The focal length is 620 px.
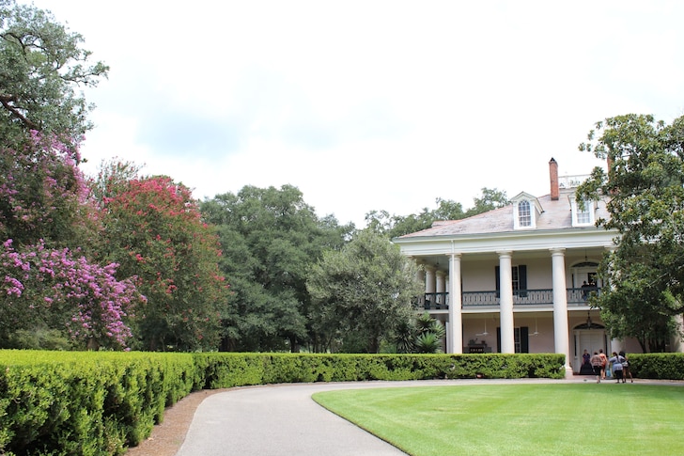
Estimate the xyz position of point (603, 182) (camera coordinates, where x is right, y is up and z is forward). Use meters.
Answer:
(9.89, 1.70, 23.32)

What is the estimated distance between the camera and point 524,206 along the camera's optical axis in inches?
1343

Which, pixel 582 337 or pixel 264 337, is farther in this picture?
pixel 264 337

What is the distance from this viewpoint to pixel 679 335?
29.7m

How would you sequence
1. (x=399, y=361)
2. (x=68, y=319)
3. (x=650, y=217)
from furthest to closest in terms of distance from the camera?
(x=399, y=361) → (x=650, y=217) → (x=68, y=319)

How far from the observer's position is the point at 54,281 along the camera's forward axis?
14.8 metres

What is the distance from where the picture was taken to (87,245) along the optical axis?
18146 mm

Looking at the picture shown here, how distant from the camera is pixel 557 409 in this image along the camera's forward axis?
14937 millimetres

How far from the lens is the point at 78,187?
1625 centimetres

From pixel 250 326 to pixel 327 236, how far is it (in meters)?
10.2

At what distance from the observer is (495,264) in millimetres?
37450

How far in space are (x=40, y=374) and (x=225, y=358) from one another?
18.4m

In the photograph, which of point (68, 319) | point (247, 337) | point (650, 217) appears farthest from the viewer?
point (247, 337)

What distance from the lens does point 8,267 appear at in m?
13.9

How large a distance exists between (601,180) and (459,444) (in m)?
16.4

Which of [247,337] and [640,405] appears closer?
[640,405]

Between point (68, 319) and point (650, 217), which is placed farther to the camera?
point (650, 217)

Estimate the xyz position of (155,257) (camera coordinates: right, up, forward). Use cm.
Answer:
(-626, -98, 2095)

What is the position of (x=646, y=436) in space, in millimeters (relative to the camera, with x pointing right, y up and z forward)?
(5146, -3520, 10458)

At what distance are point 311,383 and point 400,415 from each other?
14.2 m

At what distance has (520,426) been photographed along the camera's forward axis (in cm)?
1175

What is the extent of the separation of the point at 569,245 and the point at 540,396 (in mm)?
15851

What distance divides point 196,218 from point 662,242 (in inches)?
640
